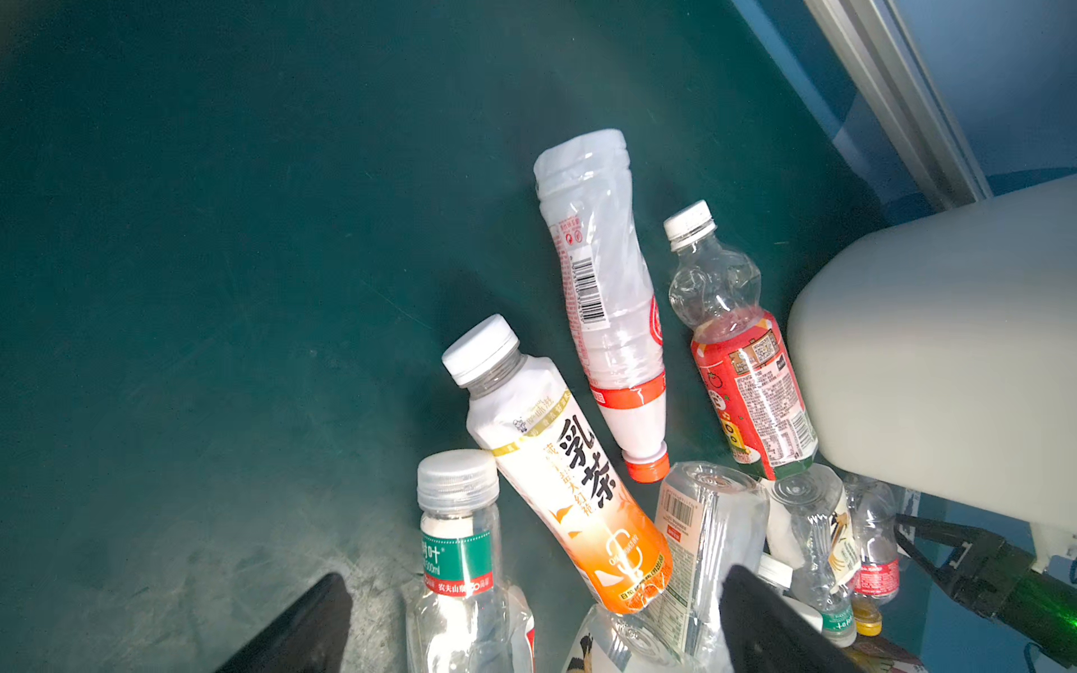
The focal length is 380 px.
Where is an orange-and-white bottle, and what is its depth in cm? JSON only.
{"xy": [529, 424], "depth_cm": 19.2}
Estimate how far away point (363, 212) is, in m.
0.196
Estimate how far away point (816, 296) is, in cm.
34.5
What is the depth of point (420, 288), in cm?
21.1
